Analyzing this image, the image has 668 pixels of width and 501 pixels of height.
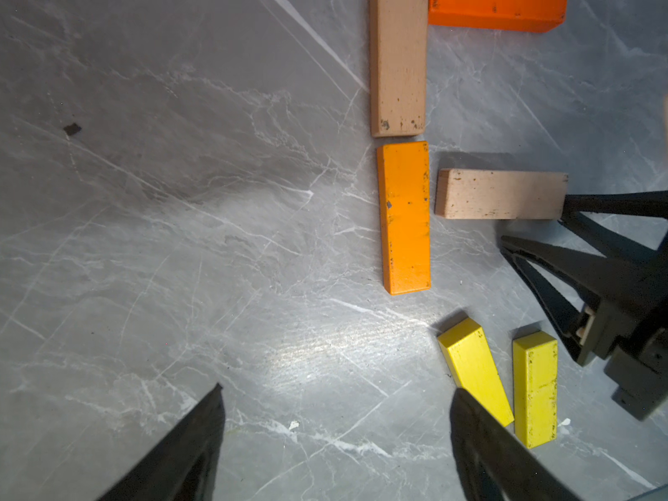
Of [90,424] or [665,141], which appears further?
[665,141]

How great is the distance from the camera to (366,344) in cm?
19.9

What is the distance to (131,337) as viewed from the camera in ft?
0.555

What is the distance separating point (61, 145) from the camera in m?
0.144

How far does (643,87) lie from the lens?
0.198m

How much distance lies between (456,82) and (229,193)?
154 millimetres

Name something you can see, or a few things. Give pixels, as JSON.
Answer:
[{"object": "red-orange block", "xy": [495, 13]}]

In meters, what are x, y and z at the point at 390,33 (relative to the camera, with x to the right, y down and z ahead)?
(0.030, -0.109, 0.148)

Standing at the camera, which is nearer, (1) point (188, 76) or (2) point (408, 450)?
(1) point (188, 76)

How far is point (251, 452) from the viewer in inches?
7.86

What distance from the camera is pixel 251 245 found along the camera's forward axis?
17.1 centimetres

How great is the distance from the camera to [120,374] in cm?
17.2

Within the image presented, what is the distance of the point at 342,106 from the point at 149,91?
0.102 meters

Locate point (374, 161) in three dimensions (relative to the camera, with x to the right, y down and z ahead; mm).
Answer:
(25, -52, 174)

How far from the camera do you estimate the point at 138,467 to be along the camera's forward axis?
0.213ft

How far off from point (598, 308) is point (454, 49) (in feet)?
0.510

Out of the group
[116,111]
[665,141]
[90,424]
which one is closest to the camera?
[116,111]

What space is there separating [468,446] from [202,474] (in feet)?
0.257
